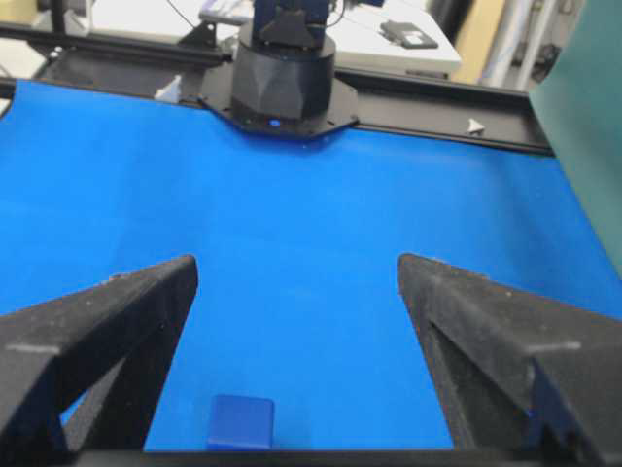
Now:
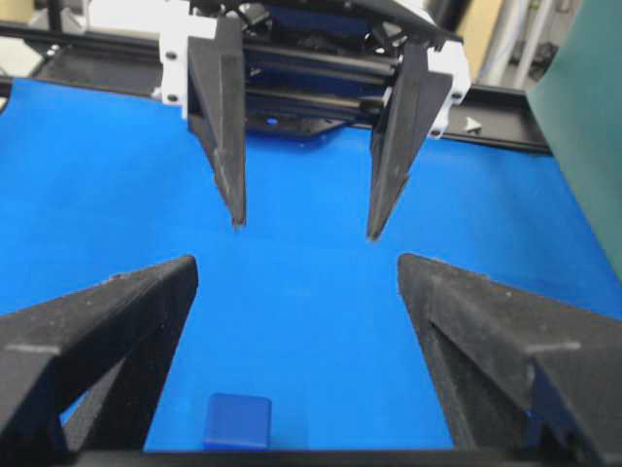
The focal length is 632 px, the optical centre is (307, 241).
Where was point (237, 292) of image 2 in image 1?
[239, 293]
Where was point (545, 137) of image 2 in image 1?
[548, 138]
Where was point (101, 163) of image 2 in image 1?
[104, 165]
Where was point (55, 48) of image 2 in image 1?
[59, 49]
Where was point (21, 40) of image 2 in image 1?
[24, 41]
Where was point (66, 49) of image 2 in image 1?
[69, 50]
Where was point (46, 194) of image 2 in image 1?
[48, 195]
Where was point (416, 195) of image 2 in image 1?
[418, 196]
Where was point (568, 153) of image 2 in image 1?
[570, 154]
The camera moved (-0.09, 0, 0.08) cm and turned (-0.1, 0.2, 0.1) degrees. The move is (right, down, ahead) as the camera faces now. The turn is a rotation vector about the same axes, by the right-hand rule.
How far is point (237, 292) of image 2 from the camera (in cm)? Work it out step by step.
In image 1: (239, 293)
Lens distortion: small
Without the rotation = (239, 293) rotated by (0.1, -0.2, -0.1) degrees = (237, 292)
Shift in x = 237 − 237 = 0 px, too small to triangulate
Estimated depth ≈ 54.3 cm
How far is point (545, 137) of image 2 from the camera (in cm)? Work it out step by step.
In image 1: (548, 138)
Lens distortion: small
Without the rotation = (548, 138) rotated by (0.1, -0.2, -0.1) degrees = (545, 137)
Shift in x = 545 − 545 = 0 px, too small to triangulate
Estimated depth ≈ 83.2 cm
